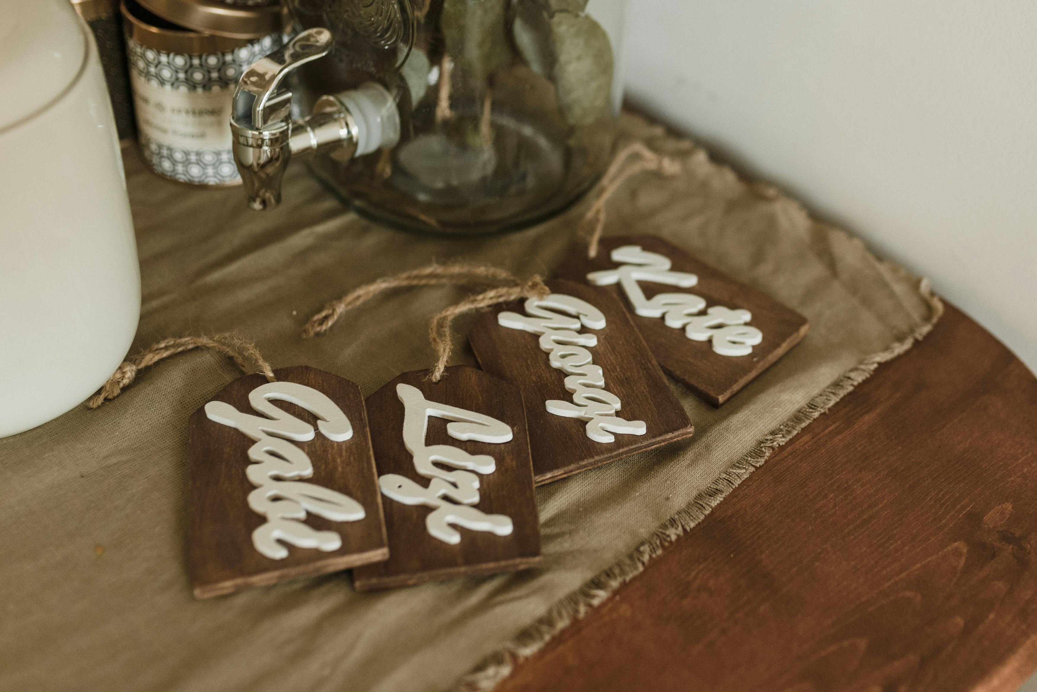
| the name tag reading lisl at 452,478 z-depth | 45.2 cm |
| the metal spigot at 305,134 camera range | 51.4 cm |
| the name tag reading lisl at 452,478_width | 5.7 cm |
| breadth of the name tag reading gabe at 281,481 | 7.3 cm |
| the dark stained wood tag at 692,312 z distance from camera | 53.8 cm |
